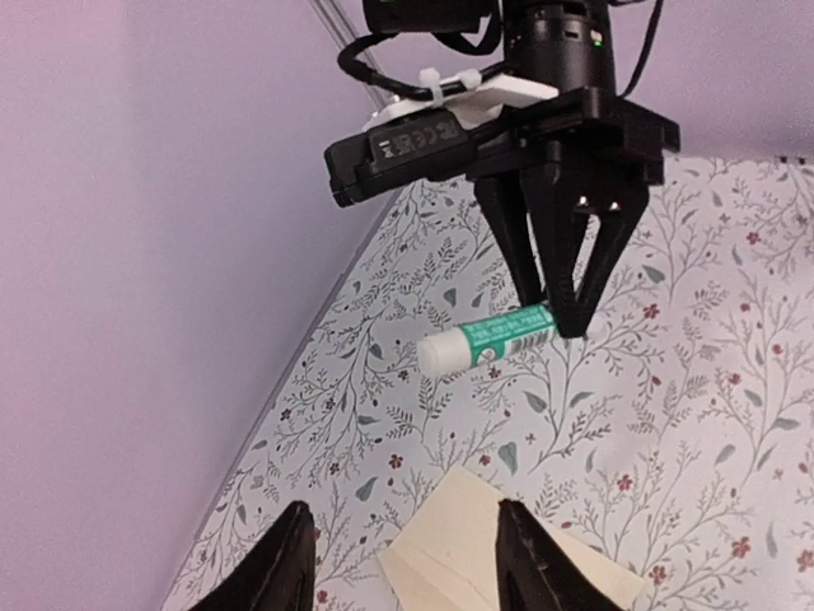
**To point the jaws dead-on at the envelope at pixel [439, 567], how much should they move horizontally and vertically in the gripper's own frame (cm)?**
Aligning the claw with the envelope at pixel [439, 567] in the gripper's frame takes 3.2 centimeters to the right and 28.9 centimeters down.

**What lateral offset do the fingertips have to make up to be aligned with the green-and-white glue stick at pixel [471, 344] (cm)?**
Centering the tool tip on the green-and-white glue stick at pixel [471, 344] calls for a sideways translation of 2.6 centimeters to the right.

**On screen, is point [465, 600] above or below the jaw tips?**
In the camera image, point [465, 600] is below the jaw tips.

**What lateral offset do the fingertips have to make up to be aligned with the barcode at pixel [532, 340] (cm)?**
Centering the tool tip on the barcode at pixel [532, 340] calls for a sideways translation of 5.6 centimeters to the right.

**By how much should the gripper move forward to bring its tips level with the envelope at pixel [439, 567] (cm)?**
Along where the gripper points, the separation between its tips and the envelope at pixel [439, 567] is 14.9 centimeters.

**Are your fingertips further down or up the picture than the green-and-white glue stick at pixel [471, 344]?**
The fingertips are further down in the picture.

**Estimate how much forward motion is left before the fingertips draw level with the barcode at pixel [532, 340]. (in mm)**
Projected onto the approach axis, the distance from the fingertips to the barcode at pixel [532, 340] comes to 97 millimeters.

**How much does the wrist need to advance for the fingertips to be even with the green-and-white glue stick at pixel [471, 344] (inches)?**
Only counting the approach direction, the green-and-white glue stick at pixel [471, 344] is forward of the fingertip plane by 3.4 inches.

